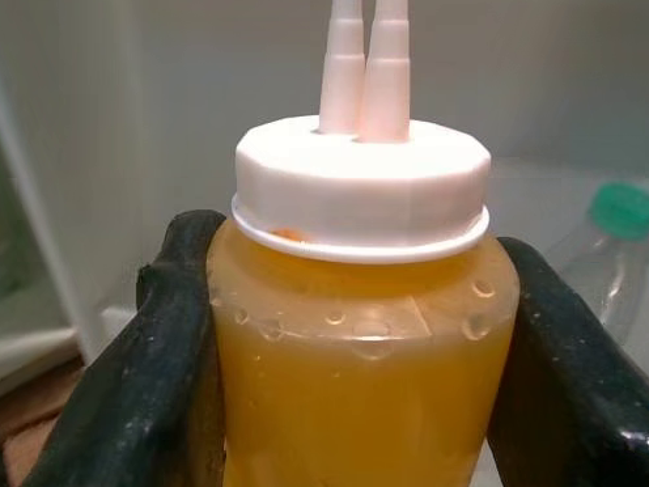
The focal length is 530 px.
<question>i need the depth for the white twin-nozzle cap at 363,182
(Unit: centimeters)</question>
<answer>5.9 cm.</answer>
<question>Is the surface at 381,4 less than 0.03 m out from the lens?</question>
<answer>No.</answer>
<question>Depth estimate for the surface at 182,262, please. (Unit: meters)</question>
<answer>0.073 m.</answer>
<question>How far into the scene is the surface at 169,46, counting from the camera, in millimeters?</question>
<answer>239 mm.</answer>
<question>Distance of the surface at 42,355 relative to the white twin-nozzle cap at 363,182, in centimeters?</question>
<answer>48.9 cm.</answer>
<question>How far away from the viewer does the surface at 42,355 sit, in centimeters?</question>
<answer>46.2 cm.</answer>
